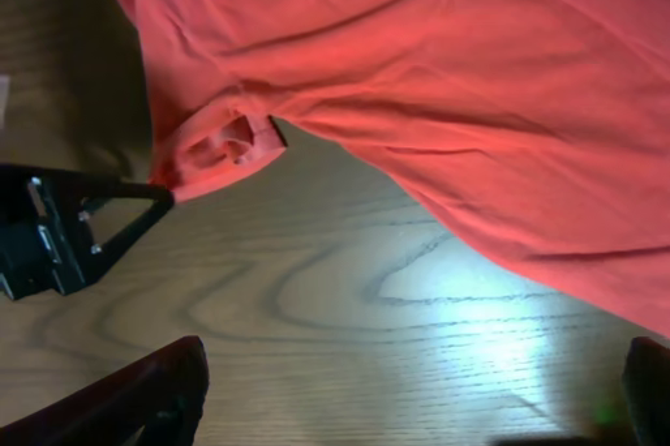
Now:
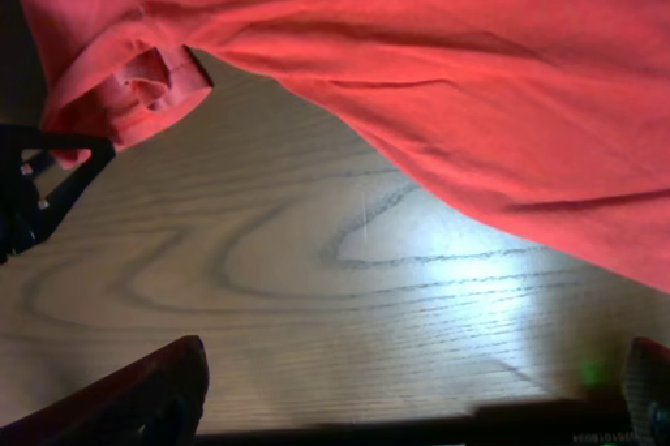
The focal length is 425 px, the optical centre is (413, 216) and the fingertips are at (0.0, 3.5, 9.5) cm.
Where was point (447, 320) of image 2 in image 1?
[472, 356]
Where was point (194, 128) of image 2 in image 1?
[267, 179]
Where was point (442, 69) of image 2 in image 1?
[476, 141]
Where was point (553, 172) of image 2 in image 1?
[567, 228]
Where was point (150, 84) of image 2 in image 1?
[238, 143]
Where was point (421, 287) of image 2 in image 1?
[451, 324]
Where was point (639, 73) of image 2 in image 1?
[637, 151]
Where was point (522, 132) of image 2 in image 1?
[541, 194]
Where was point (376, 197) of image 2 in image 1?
[415, 243]
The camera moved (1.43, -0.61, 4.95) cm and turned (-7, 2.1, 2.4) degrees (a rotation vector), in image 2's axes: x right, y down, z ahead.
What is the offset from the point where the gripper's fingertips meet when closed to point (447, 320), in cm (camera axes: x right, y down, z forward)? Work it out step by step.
Match in image 1: (472, 356)
Lens distortion: small
With the camera's turn undone = (472, 356) rotated by (7, -2.1, -2.4) degrees = (459, 298)
Parallax in y = 298 - 320 = -22 px
Pixels from centre = 298 - 216 = 82 px
Depth = (focal length × move down - pixels from centre × move ahead) / parallax = (425 × (-0.61) - 82 × 4.95) / (-22) = (-259.25 - 405.9) / (-22) = -665.15 / (-22) = 30.2 cm
Right of the camera = (x - centre x) × depth / focal length = (447 - 413) × 30.2 / 425 = 2.4 cm
Down from the camera = (y - centre y) × depth / focal length = (320 - 216) × 30.2 / 425 = 7.4 cm
Offset = (right, down, depth) - fingertips = (2.4, 7.4, 30.2) - (0.0, 3.5, 9.5) = (2.4, 3.9, 20.7) cm
Between the fingers? no
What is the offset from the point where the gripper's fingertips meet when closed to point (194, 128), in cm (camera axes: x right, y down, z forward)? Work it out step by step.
Match in image 1: (267, 179)
Lens distortion: small
With the camera's turn undone = (267, 179) rotated by (7, -2.1, -2.4) degrees = (244, 132)
Parallax in x = 244 - 194 = 50 px
Pixels from centre = 244 - 413 = -169 px
Depth = (focal length × move right - pixels from centre × move ahead) / parallax = (425 × 1.43 - (-169) × 4.95) / 50 = (607.75 - (-836.55)) / 50 = 1444.3 / 50 = 28.9 cm
Right of the camera ≈ -15.1 cm
Down from the camera ≈ -6.0 cm
Offset = (right, down, depth) - fingertips = (-15.1, -6.0, 28.9) - (0.0, 3.5, 9.5) = (-15.1, -9.5, 19.4) cm
Between the fingers? no
